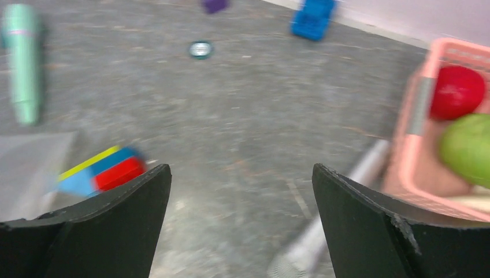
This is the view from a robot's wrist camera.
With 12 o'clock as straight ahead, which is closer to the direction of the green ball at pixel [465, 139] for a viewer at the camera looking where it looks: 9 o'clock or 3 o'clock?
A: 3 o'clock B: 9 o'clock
A
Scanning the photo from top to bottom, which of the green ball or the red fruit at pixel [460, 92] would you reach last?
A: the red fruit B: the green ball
B
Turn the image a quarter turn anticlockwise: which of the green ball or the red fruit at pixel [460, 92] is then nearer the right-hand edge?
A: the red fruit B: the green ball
B
